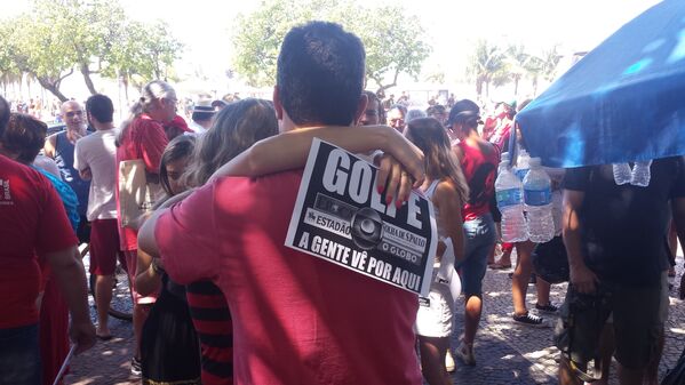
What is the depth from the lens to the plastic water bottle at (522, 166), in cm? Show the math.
Edge pixels: (525, 150), (519, 179)
Physical span across the view ≈ 28.3 cm
Span in the image = √((525 - 519)² + (179 - 150)²) = 30 px
Focal length ≈ 610 px
Depth = focal length × physical span / span in the image = 610 × 28.3 / 30 = 575.4 cm
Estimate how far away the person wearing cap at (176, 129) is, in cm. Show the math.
Edge pixels: (167, 138), (192, 130)
Physical span across the view ≈ 21.4 cm
Span in the image = √((192 - 167)² + (138 - 130)²) = 26 px
Depth = focal length × physical span / span in the image = 610 × 21.4 / 26 = 502.1 cm
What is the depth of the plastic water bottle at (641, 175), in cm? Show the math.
Edge pixels: (642, 161), (642, 187)
Physical span across the view ≈ 12.7 cm
Span in the image = 187 - 161 = 26 px
Depth = focal length × physical span / span in the image = 610 × 12.7 / 26 = 298.0 cm
